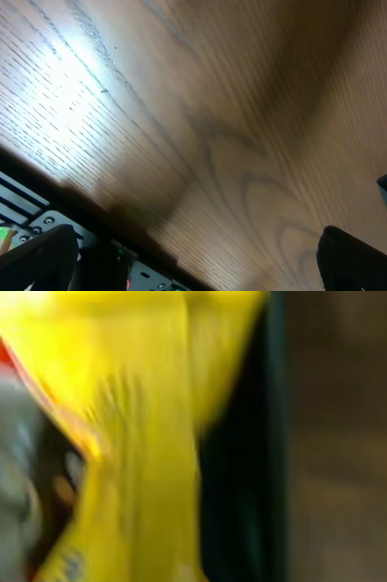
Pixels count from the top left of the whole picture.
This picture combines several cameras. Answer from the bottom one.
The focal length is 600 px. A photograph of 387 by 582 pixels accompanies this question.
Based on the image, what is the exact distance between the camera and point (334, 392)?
21.8 centimetres

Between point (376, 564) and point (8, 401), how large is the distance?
136 mm

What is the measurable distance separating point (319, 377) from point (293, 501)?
46mm

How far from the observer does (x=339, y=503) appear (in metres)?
0.210

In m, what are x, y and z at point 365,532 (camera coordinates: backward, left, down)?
(-0.208, -0.058, 0.033)

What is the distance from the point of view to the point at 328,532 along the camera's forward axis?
209mm

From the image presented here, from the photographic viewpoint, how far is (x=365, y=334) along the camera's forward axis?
22.1 centimetres

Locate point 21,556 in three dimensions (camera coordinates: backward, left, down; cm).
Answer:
(-13.3, 3.9, 2.7)

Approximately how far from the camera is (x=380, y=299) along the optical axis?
0.732 ft

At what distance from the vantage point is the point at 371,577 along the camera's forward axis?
20.5 cm

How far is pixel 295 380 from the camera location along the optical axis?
219mm

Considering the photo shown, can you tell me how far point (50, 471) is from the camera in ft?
0.456
